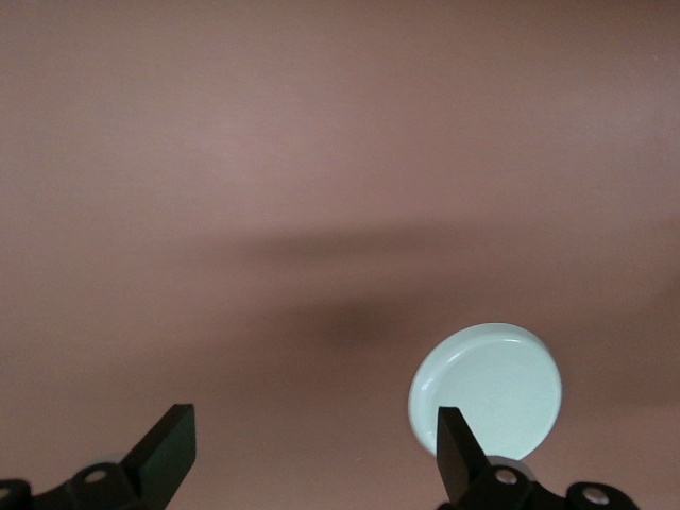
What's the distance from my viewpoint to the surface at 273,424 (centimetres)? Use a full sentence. From where the picture was taken, the surface at 273,424 is about 44.9 centimetres away.
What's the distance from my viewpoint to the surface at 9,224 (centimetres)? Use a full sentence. From where the picture was taken, the surface at 9,224 is about 37.8 centimetres away.
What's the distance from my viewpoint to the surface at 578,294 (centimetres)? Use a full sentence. From where the picture was taken, the surface at 578,294 is about 46.6 centimetres away.
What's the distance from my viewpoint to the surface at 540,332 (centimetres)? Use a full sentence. From where the picture was taken, the surface at 540,332 is about 46.9 centimetres away.
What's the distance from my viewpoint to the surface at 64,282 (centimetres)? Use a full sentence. From where the picture was taken, the surface at 64,282 is about 39.3 centimetres away.
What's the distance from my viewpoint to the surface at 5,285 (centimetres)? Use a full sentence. From where the picture was taken, the surface at 5,285 is about 38.7 centimetres away.
